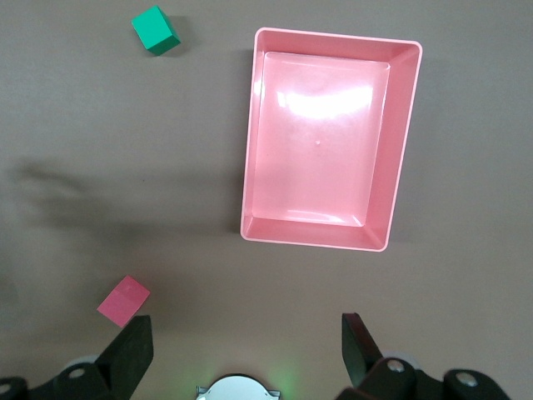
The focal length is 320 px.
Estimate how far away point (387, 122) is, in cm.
54.8
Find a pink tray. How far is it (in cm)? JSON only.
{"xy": [401, 150], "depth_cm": 48.8}
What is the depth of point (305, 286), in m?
0.652
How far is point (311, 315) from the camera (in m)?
0.667
